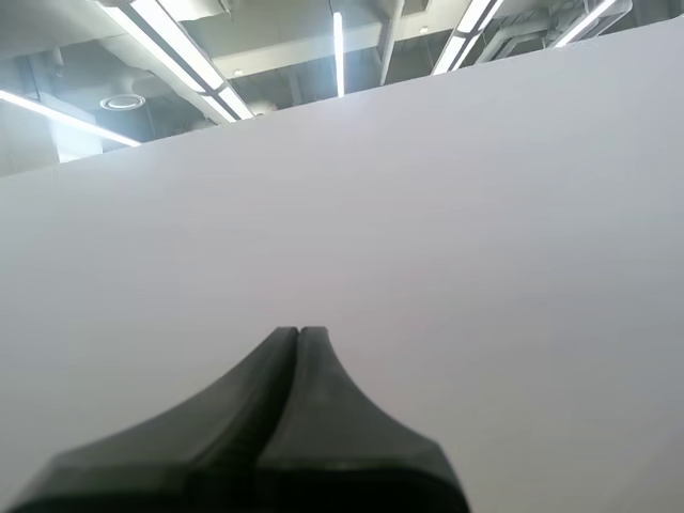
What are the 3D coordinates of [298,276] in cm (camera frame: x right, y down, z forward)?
(-5.7, 2.3, 46.4)

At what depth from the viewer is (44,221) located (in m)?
0.469

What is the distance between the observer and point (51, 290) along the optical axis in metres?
0.475

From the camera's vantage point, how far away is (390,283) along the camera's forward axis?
0.461m

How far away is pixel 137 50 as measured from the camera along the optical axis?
9.498 ft

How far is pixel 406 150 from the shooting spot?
1.479 ft

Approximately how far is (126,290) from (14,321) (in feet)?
0.466

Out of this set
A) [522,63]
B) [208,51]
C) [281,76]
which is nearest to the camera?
[522,63]

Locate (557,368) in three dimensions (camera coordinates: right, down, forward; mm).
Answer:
(234, 127, 466)

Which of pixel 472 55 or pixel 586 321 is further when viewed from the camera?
pixel 472 55

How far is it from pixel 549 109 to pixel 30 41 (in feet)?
10.084

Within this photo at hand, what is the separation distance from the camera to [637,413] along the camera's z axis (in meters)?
0.470

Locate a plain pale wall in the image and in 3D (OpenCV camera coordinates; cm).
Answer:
(481, 267), at (14.5, 1.3, 45.8)

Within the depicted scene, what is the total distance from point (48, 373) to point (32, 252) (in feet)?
0.469

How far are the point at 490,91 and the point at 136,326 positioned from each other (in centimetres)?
47.3

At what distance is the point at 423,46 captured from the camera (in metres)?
4.799

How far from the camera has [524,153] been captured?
0.448 m

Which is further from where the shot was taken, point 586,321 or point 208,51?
point 208,51
